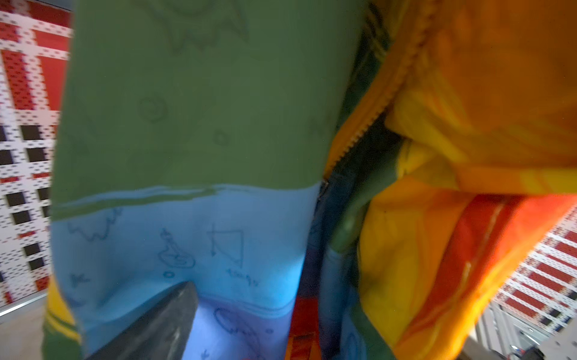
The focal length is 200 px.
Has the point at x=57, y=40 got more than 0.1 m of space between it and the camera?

yes

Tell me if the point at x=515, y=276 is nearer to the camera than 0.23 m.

no

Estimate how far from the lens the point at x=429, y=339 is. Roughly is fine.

0.07 m from the camera.

